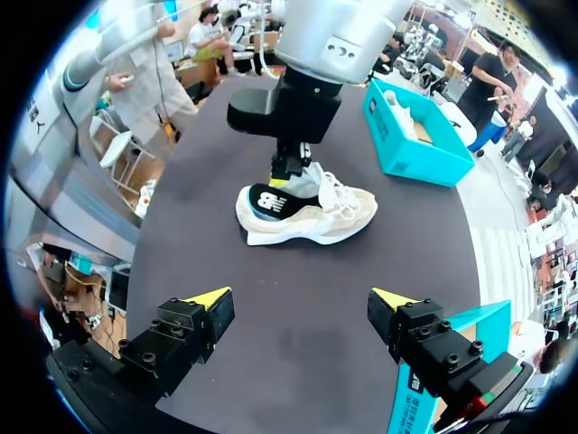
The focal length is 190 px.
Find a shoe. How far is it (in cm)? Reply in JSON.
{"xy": [275, 216], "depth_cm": 31.6}
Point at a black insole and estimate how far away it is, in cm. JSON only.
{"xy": [267, 201], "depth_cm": 31.6}
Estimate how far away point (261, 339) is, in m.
0.30
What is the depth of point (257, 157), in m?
0.48
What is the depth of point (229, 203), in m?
0.41
